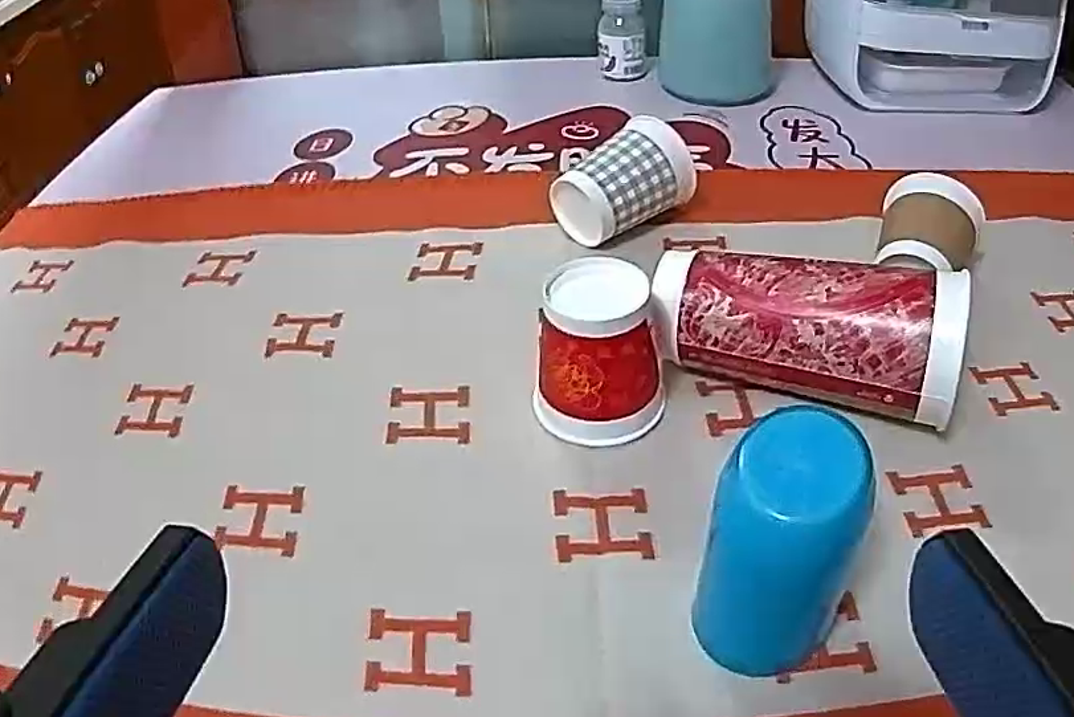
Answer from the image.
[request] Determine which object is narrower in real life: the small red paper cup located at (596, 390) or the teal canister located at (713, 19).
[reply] the small red paper cup
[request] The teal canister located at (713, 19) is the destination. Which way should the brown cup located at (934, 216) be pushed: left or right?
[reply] left
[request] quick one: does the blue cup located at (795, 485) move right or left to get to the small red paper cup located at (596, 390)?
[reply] left
